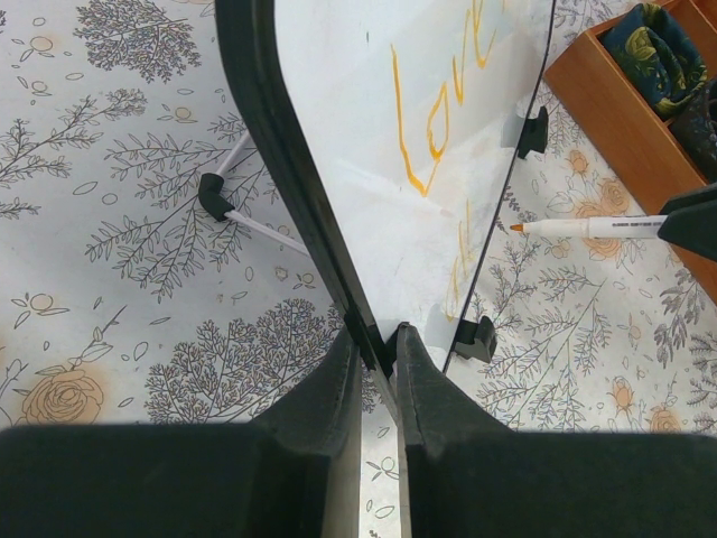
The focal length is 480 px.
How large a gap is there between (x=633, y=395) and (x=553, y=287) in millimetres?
85

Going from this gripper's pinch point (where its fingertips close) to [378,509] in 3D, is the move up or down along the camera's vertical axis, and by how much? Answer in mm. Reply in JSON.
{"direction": "down", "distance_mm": 91}

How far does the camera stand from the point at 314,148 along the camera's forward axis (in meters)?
0.083

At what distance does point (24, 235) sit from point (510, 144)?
0.791 feet

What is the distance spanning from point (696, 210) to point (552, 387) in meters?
0.135

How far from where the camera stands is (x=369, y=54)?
0.094 m

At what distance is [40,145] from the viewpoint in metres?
0.231

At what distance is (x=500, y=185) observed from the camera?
0.262 meters

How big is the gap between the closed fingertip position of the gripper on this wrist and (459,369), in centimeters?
12.7

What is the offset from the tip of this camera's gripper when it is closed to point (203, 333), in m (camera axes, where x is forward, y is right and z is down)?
(0.075, -0.078, 0.009)

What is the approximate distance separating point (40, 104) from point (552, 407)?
0.311 m

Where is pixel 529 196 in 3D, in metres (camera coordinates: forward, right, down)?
(0.326, 0.118, -0.050)

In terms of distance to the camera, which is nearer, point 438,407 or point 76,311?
point 438,407

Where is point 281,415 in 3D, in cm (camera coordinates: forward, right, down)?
(8.0, -1.3, 2.4)

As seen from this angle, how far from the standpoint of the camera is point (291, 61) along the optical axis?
74mm

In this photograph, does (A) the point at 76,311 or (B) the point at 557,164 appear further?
(B) the point at 557,164

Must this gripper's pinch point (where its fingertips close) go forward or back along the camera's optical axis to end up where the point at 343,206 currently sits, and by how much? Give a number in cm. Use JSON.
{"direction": "back", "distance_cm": 5.2}

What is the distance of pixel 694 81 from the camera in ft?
1.164

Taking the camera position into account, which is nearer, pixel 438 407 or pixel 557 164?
pixel 438 407

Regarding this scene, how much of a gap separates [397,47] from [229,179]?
16.9 centimetres

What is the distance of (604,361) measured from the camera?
0.974 feet

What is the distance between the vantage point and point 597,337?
0.302 meters

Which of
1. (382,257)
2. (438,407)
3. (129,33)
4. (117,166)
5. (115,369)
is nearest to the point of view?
(438,407)

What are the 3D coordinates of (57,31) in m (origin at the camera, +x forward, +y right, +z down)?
(0.255, -0.153, -0.121)

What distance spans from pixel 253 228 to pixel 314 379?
163 mm

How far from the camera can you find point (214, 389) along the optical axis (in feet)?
0.714

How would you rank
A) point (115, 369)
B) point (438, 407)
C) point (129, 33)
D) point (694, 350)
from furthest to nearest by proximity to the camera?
point (694, 350) → point (129, 33) → point (115, 369) → point (438, 407)
